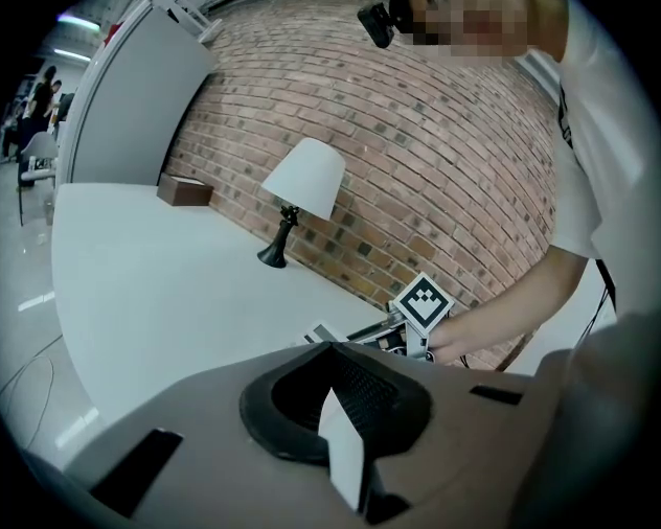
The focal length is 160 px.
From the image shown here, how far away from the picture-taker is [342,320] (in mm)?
407

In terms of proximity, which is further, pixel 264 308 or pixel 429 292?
pixel 264 308

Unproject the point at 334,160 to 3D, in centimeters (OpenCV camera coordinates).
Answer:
(0.9, -26.9, 36.4)

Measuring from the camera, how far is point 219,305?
0.235 metres

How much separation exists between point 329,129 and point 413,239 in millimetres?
503

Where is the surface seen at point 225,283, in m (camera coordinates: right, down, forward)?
(-0.216, 0.040, 0.288)

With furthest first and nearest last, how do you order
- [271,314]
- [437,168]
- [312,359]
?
[437,168] → [271,314] → [312,359]

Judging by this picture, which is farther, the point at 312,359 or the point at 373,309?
the point at 373,309

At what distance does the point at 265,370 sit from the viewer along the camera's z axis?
6.6 cm

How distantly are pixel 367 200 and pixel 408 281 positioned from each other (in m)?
0.333

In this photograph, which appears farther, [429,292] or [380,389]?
[429,292]

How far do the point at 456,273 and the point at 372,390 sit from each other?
65.0 cm

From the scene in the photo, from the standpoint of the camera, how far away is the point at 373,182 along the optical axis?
49.5cm

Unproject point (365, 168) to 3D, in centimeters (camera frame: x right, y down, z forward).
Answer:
(12.0, -33.0, 48.8)

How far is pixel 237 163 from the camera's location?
0.544 meters

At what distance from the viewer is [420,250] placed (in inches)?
20.53

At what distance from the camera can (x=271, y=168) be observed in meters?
0.533

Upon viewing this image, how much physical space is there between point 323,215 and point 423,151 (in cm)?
44.0

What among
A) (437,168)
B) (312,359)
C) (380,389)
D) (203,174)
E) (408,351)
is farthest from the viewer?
(203,174)

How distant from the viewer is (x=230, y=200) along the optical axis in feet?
1.918

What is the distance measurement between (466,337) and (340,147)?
626 millimetres

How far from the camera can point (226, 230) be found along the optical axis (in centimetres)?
49.8

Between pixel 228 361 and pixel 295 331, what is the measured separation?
5.39 inches
